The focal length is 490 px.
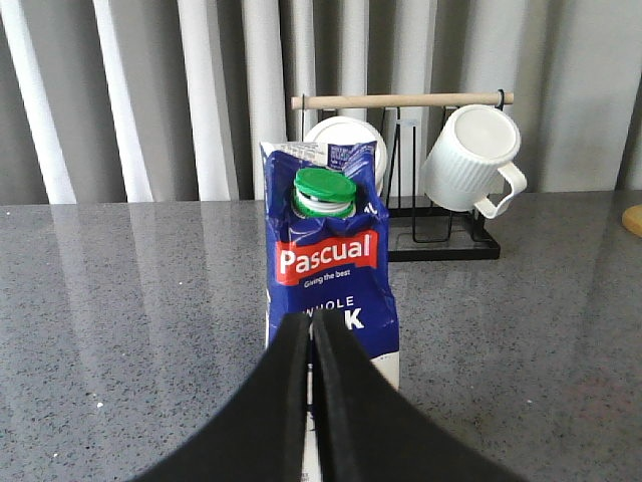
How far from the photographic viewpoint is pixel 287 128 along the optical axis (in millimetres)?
706

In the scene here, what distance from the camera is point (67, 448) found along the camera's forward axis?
0.334m

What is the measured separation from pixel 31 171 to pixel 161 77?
10.44 inches

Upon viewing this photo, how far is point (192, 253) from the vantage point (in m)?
0.589

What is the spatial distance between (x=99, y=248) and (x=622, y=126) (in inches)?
28.57

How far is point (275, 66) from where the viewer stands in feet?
2.165

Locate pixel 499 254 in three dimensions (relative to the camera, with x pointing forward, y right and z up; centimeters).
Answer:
(56.6, 20.3, -4.1)

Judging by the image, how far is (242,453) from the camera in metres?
0.063

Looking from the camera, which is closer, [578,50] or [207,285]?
[207,285]

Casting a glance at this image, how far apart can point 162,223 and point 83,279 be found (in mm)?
149

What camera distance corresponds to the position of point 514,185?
0.487 m

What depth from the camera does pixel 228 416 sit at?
0.234 ft

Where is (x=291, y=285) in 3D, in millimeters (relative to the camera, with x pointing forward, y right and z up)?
(226, -14, -31)

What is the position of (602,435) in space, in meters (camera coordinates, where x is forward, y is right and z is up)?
(0.337, 0.191, -0.147)

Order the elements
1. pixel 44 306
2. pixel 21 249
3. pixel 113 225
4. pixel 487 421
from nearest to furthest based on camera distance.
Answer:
1. pixel 487 421
2. pixel 44 306
3. pixel 21 249
4. pixel 113 225

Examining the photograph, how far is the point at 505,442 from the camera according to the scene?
33.3cm

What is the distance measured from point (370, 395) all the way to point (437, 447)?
0.015m

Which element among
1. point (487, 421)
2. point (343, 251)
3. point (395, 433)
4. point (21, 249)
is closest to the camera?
point (395, 433)

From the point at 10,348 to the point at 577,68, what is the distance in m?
0.747

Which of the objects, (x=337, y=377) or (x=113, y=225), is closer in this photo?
(x=337, y=377)

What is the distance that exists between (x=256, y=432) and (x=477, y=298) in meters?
0.459

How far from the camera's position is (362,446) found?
0.211 feet

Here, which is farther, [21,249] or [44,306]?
[21,249]
